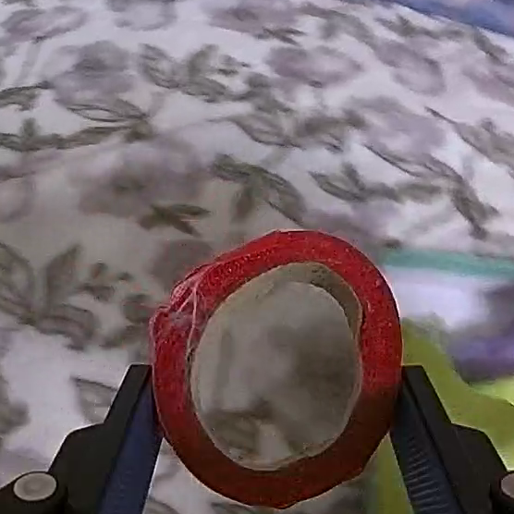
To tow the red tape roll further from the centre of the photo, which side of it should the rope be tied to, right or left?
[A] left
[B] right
A
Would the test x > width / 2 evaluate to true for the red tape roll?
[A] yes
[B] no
B
